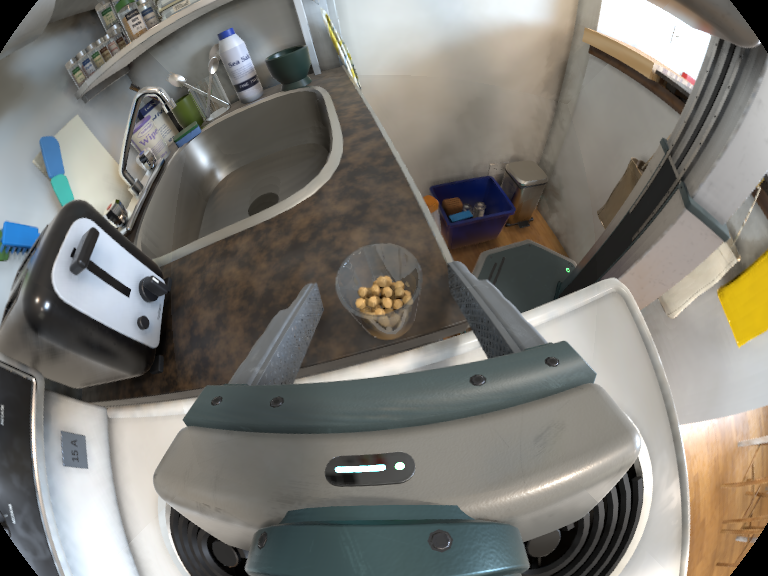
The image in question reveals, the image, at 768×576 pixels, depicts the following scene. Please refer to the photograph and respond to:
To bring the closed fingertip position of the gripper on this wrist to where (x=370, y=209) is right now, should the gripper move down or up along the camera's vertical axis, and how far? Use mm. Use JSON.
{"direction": "up", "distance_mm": 83}

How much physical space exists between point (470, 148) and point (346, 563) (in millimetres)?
1303

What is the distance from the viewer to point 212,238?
11.55 inches

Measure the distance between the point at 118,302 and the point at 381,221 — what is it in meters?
0.281

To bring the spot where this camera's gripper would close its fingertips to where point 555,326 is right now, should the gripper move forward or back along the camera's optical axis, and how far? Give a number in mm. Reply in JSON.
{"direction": "back", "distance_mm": 20}

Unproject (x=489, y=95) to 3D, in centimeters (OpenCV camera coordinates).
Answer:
(42.1, -76.8, 83.6)

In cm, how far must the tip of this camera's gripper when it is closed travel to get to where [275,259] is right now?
13.0

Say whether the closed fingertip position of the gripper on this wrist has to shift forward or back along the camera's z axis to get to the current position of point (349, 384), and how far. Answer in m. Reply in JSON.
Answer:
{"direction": "back", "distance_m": 0.132}

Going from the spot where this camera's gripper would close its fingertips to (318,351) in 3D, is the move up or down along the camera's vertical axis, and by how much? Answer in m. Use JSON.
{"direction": "down", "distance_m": 0.053}

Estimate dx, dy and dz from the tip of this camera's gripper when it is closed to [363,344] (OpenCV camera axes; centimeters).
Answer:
(-1.6, 4.6, 0.7)

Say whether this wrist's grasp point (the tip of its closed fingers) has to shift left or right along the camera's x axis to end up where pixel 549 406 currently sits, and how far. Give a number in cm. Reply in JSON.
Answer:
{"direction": "right", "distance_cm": 4.0}

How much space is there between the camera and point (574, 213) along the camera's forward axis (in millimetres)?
1068

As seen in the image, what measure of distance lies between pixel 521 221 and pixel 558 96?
27.52 inches

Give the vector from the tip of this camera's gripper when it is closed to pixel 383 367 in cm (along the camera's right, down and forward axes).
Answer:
(0.0, 5.8, -2.0)

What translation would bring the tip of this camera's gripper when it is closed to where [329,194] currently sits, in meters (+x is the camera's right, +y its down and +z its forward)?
(-0.064, -0.109, 0.092)

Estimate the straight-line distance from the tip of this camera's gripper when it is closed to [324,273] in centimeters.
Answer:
7.1

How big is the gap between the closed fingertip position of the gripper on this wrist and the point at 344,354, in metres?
0.063

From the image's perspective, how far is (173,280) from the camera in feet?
0.906

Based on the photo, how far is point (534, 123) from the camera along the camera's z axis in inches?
38.44

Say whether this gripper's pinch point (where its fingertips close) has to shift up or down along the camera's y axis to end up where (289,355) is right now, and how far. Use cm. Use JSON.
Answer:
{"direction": "down", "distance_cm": 3.7}
